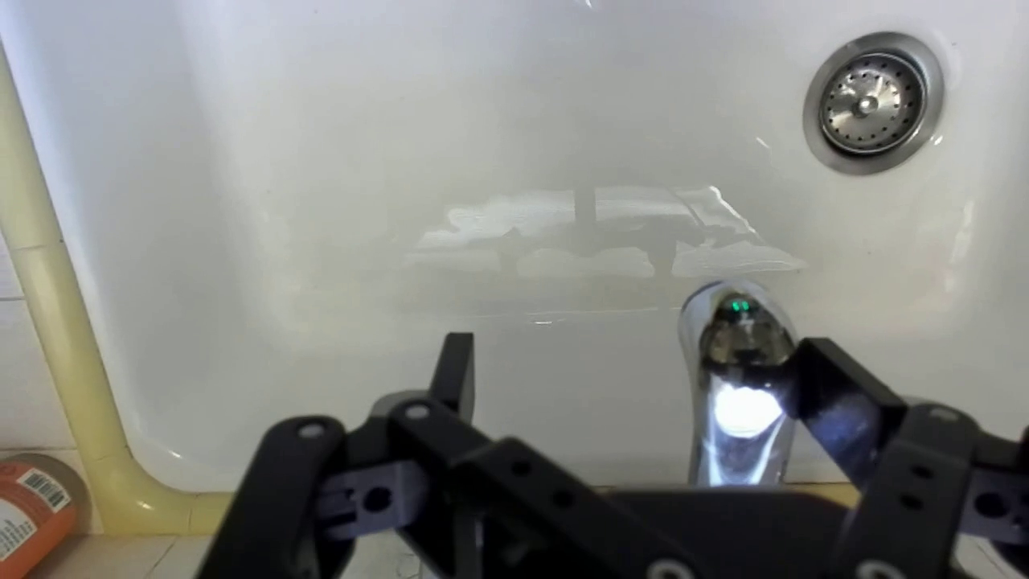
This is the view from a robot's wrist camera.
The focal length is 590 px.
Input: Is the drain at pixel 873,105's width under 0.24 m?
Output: yes
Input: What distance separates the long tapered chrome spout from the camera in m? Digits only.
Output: 0.154
